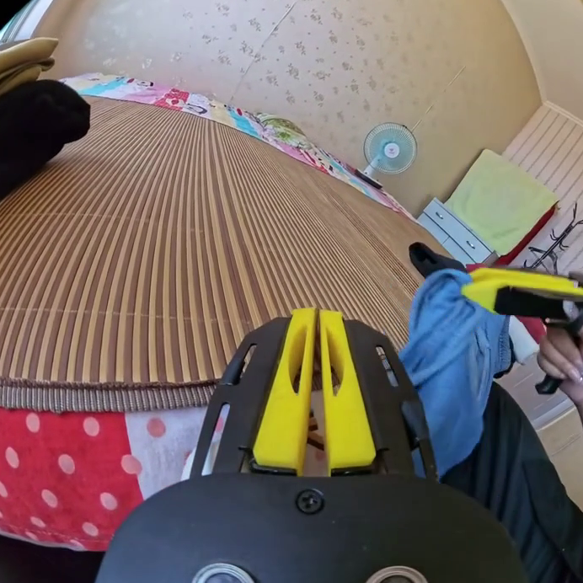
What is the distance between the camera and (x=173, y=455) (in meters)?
0.084

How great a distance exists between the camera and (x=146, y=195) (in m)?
0.210

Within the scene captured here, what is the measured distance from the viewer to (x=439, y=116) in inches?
57.78

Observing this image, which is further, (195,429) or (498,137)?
(498,137)

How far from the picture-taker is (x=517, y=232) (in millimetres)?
1540

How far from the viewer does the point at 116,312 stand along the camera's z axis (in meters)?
0.114

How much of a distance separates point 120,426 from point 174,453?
0.027m

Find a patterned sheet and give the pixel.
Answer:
(22, 451)

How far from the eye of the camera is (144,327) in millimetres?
118

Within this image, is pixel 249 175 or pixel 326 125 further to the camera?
pixel 326 125

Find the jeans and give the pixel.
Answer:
(453, 368)

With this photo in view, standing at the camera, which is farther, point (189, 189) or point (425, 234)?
point (425, 234)

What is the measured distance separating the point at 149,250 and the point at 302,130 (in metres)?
1.700

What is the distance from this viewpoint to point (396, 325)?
0.265m

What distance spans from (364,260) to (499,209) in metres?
2.421

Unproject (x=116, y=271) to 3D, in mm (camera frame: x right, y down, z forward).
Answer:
(-115, -15, 133)

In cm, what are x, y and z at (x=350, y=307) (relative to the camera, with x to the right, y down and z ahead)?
(6.2, 1.6, 24.2)

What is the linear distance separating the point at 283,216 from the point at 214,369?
0.259 meters

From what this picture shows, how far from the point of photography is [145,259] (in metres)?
0.153
